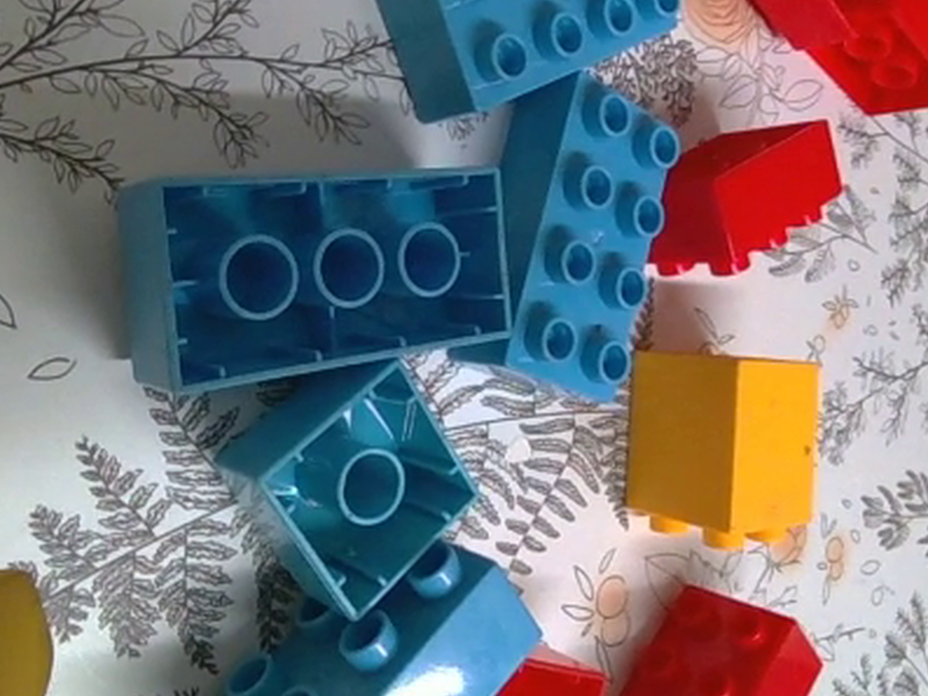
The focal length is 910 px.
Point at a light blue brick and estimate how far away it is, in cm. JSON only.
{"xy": [349, 470], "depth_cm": 15.7}
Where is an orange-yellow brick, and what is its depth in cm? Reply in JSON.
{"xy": [718, 423], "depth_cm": 20.2}
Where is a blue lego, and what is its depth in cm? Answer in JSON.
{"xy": [255, 276], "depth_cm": 14.5}
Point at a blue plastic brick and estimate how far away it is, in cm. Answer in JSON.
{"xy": [496, 12], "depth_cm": 17.4}
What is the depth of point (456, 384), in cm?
19.1
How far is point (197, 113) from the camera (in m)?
0.157
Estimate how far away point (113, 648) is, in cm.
14.8
